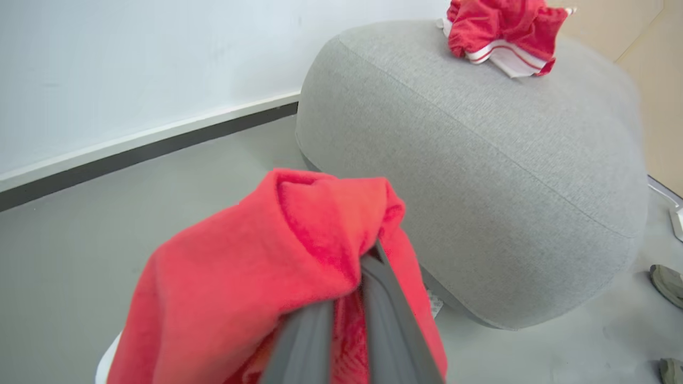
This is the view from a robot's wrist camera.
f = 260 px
(1) Need depth of pixel [338, 167] from the camera. In inches, please. No need to be exact. Use a full sentence.
Solution: From the lens, pixel [338, 167] is about 19 inches away.
(2) Pixel [136, 13] is how far from pixel [479, 168] in inches? No need to be exact. Use a full sentence.
Solution: Measured point to point, pixel [479, 168] and pixel [136, 13] are 22 inches apart.
(3) i need the depth for pixel [479, 168]
In inches, please. No need to be exact. Use a full sentence.
Solution: The distance between the lens and pixel [479, 168] is 13 inches.
